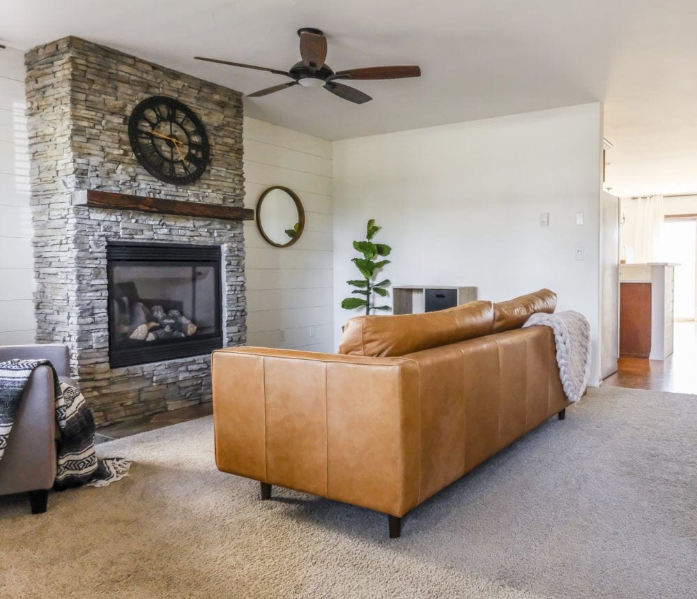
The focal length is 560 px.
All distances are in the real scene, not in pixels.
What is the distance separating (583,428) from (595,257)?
6.03 feet

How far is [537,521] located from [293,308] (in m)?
3.94

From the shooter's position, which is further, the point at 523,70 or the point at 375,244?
the point at 375,244

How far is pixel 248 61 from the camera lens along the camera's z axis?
12.6ft

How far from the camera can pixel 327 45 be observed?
3482mm

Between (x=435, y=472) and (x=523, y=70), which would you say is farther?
(x=523, y=70)

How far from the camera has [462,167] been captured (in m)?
5.42

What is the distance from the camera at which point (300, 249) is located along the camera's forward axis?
5871 millimetres

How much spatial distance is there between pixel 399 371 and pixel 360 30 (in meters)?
2.34

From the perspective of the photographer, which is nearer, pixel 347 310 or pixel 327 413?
pixel 327 413

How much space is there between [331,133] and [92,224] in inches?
120

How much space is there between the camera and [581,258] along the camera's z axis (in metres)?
4.80

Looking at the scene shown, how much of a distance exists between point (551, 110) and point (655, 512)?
3.69m

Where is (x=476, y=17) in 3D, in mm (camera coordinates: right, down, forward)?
(723, -1591, 3146)

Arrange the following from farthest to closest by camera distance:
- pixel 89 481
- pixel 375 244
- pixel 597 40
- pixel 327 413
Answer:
pixel 375 244, pixel 597 40, pixel 89 481, pixel 327 413

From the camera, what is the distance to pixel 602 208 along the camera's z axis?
4781 mm

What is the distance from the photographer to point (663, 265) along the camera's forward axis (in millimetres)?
6035

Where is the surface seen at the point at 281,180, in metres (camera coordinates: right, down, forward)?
(-0.68, -1.19, 5.60)

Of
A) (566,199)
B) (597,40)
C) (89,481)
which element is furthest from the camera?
(566,199)

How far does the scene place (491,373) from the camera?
8.30 feet

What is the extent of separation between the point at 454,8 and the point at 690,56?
70.4 inches

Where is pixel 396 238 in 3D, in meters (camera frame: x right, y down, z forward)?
(0.50, -0.65, 5.89)

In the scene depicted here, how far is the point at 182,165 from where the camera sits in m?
4.08
